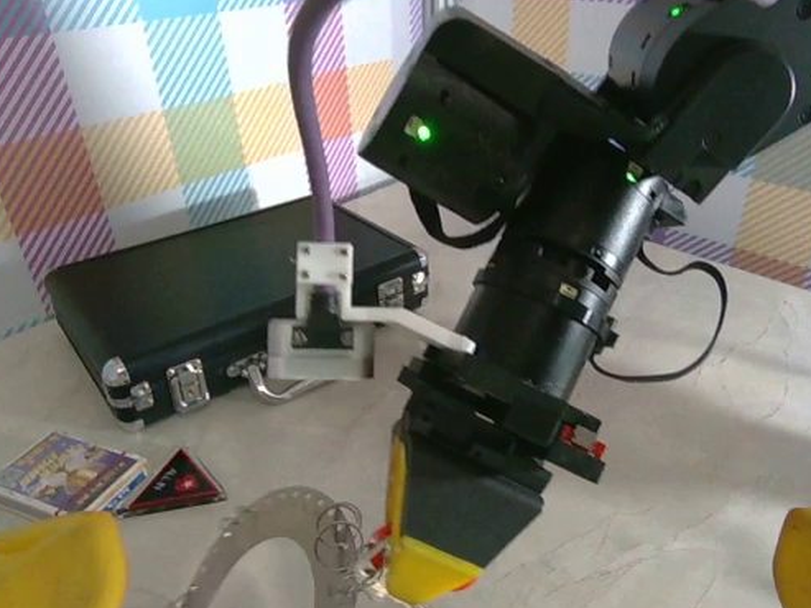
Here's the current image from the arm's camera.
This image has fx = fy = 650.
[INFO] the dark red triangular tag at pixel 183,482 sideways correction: 179 mm left
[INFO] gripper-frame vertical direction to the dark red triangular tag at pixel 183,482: down
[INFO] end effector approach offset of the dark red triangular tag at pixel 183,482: 277 mm
